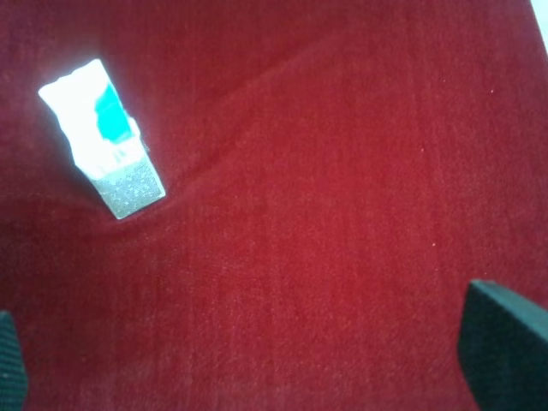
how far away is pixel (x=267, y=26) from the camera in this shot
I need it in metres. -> 0.47 m
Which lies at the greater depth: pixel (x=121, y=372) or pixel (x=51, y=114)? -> Pixel (x=51, y=114)
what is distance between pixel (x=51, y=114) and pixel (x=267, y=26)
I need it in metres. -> 0.20 m
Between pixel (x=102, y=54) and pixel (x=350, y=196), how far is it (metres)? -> 0.24 m
